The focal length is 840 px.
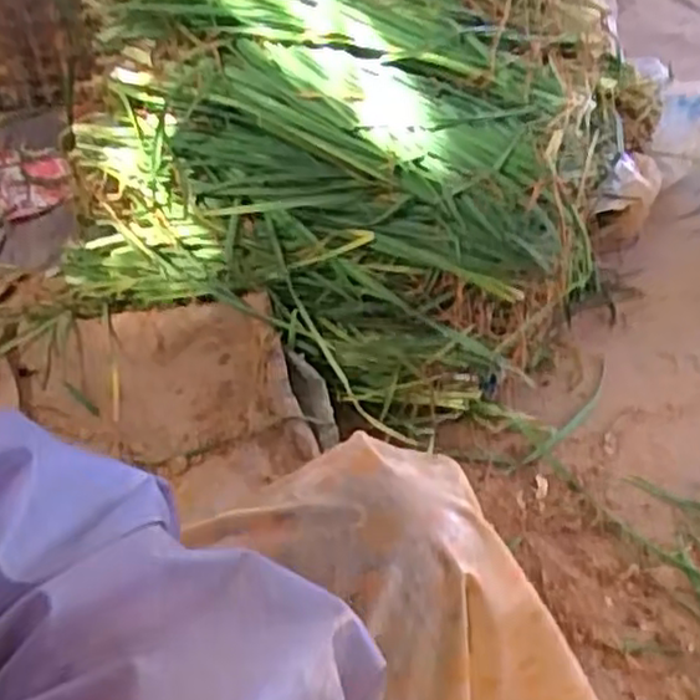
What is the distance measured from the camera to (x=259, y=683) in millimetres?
223

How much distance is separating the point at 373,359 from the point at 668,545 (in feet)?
1.217

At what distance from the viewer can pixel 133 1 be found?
0.904 m

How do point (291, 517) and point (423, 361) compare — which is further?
point (423, 361)

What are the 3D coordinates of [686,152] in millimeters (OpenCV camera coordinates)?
(569, -333, 1399)

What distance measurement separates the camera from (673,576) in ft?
2.716

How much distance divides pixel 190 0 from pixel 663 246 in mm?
761

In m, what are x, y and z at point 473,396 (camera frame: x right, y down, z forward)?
(0.138, 0.052, 0.930)

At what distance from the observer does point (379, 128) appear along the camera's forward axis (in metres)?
0.849

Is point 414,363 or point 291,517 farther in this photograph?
point 414,363

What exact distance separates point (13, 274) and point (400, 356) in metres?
0.585

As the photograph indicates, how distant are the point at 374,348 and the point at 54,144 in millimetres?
733

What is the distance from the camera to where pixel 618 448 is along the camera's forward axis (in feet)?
3.142

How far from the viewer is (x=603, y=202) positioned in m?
1.084

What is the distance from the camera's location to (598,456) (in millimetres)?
947

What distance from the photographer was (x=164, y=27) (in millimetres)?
903

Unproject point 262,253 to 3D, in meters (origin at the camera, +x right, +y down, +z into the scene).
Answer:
(-0.092, -0.103, 0.916)

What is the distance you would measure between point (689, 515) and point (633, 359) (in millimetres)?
249

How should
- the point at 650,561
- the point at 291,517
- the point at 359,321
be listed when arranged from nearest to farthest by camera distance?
the point at 291,517, the point at 650,561, the point at 359,321

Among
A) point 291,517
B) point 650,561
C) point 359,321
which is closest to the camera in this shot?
point 291,517

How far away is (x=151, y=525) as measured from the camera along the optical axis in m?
0.306

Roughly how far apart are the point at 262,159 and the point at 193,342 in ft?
0.681
